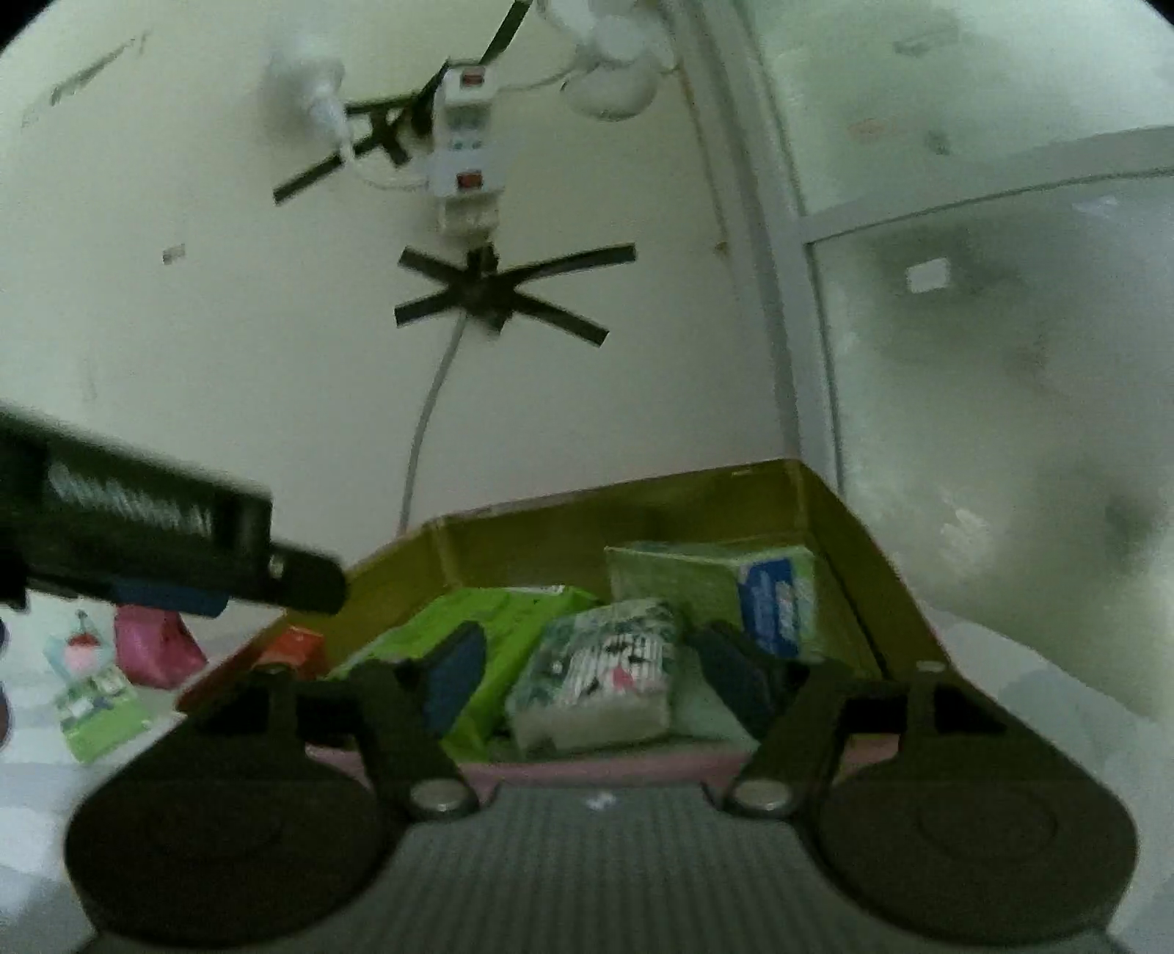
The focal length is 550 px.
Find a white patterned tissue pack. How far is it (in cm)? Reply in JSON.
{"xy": [602, 683], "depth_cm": 16.4}
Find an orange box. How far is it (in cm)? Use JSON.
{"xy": [294, 650], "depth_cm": 22.8}
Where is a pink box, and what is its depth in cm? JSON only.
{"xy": [155, 646], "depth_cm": 32.7}
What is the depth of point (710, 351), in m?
0.513
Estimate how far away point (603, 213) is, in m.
0.462
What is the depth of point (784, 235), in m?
0.410
